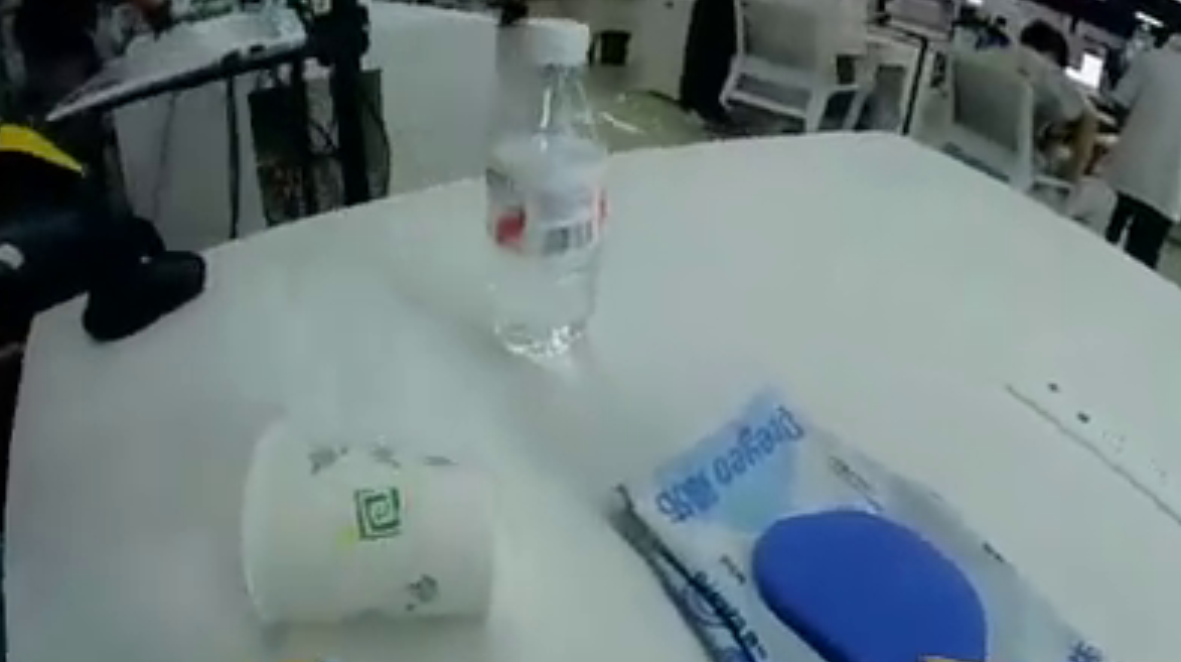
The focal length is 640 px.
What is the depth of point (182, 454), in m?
0.265
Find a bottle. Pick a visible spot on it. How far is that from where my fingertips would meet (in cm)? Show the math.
Where the fingertips would meet: at (676, 659), depth: about 12.8 cm
Bottle: at (548, 155), depth: about 28.1 cm
Ahead = object depth - fingertip depth = 28.1 - 12.8 = 15.3 cm
Right of the fingertips: about -4.6 cm
Down from the fingertips: about -16.9 cm
Straight-line distance = sqrt(ahead^2 + right^2 + down^2) = sqrt(15.3^2 + (-4.6)^2 + (-16.9)^2) = 23.3 cm
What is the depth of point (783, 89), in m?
2.652
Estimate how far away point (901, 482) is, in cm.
28.3
